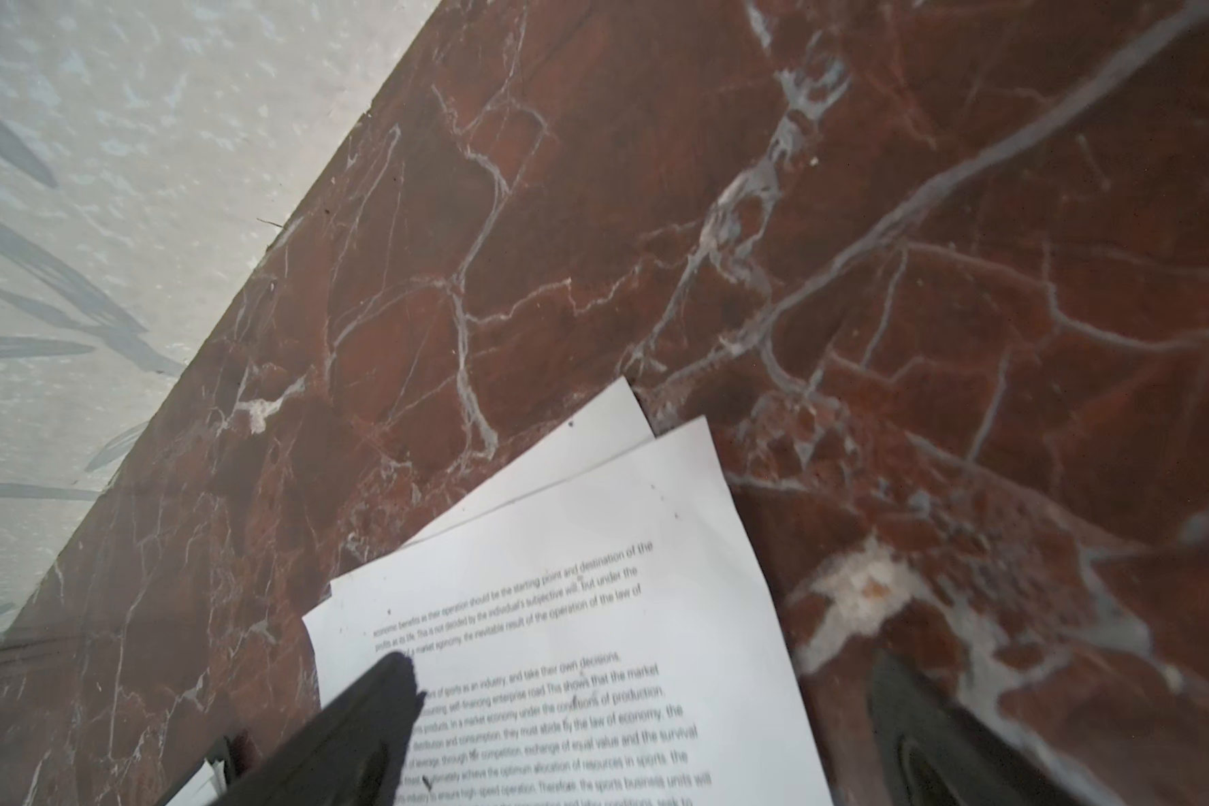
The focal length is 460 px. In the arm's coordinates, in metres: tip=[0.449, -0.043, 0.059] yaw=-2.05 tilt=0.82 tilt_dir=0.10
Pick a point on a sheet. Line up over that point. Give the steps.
Sheet: at (583, 617)
Spot straight below the gripper: (713, 624)
Offset right in the picture: about -0.047 m
Offset up in the picture: about -0.003 m
Picture right, in the arm's axes = (cos(yaw), sin(yaw)) = (cos(-2.05), sin(-2.05)) = (-0.461, -0.887)
Picture up, in the arm's axes = (-sin(yaw), cos(yaw)) = (0.887, -0.461)
Move = offset right * picture right + offset up * picture up = -0.047 * (-0.461, -0.887) + (-0.003) * (0.887, -0.461) = (0.019, 0.043) m
Target = tip + move = (0.449, -0.043) + (0.019, 0.043) = (0.468, 0.000) m
Length of the move = sqrt(0.019^2 + 0.043^2) = 0.047 m
Already lined up (within 0.02 m)? 0.047 >= 0.02, so no
